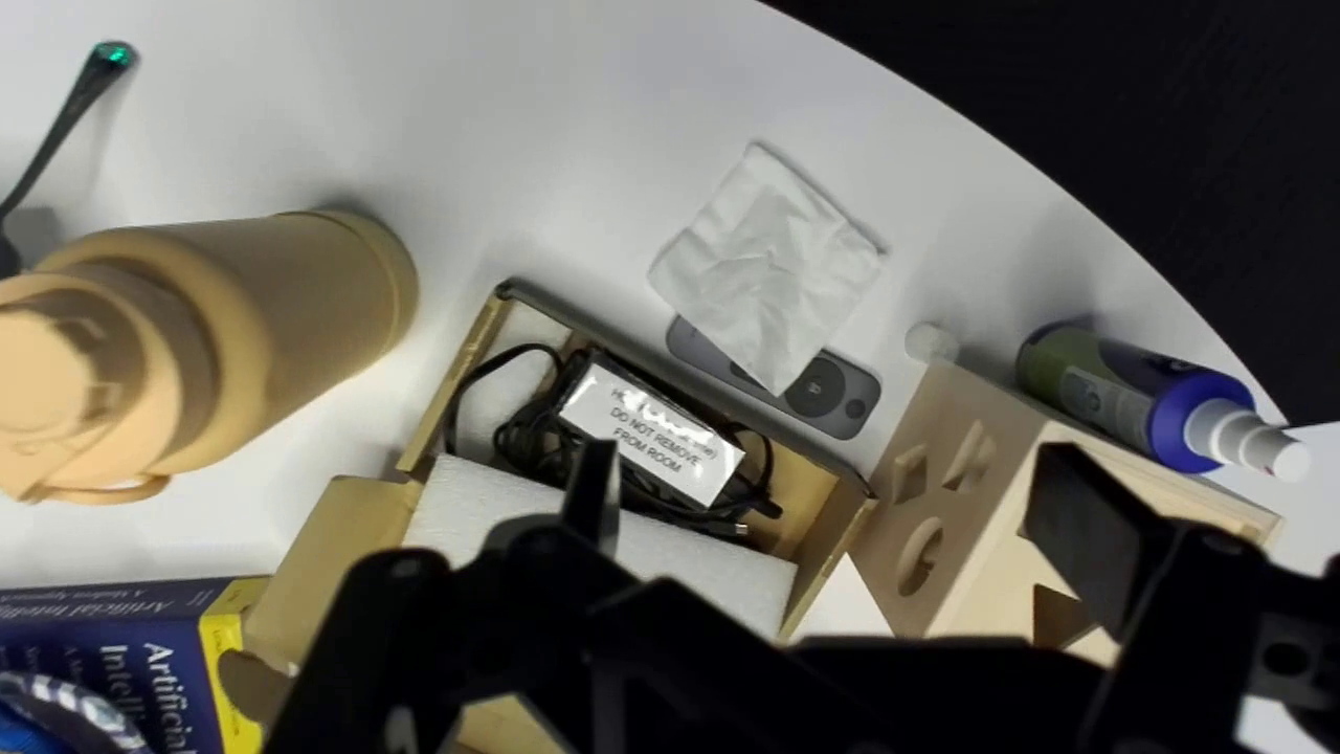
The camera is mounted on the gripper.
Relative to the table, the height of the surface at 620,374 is 5cm.
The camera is 47cm above the table.
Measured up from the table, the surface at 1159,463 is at 13cm.
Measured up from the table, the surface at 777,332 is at 2cm.
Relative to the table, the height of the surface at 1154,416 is 14cm.
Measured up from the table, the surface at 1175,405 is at 14cm.
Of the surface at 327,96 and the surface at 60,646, the surface at 60,646 is higher.
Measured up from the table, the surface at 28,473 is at 25cm.
